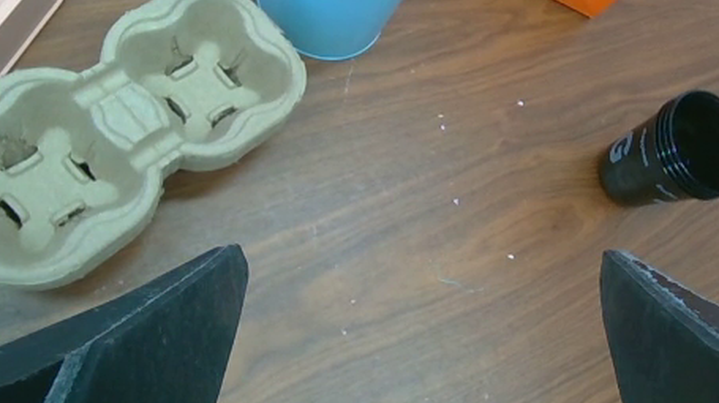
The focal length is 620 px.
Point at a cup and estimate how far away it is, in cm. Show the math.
Position in the image: (691, 169)
Edge pixels: (663, 107), (681, 200)
Span in pixels = sqrt((681 - 663)**2 + (200 - 107)**2) = 95 px
Actual span ~ 7.8 cm
Depth = focal length * actual span / span in pixels = 620 * 7.8 / 95 = 50.9 cm
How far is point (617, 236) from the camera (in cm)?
56.5
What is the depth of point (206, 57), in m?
0.42
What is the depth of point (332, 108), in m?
0.48
